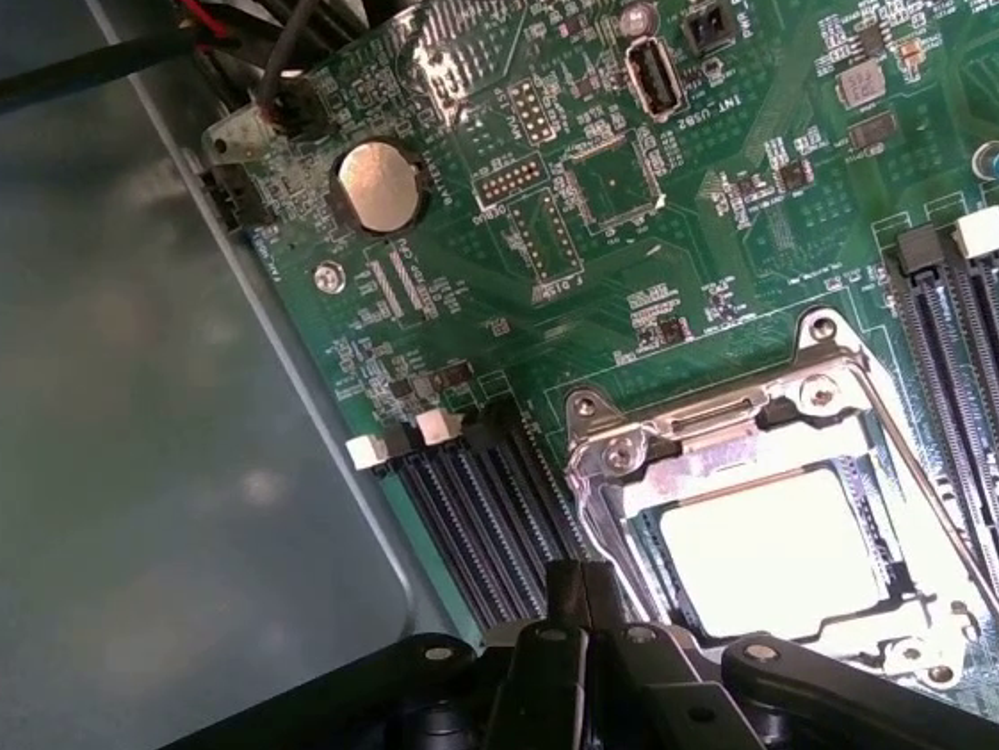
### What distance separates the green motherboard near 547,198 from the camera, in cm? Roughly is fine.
16cm

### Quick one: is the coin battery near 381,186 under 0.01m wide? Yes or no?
no

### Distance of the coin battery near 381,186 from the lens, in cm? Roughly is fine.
16cm

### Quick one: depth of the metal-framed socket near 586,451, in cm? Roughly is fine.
17cm

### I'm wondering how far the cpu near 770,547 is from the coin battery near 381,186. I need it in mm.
122mm

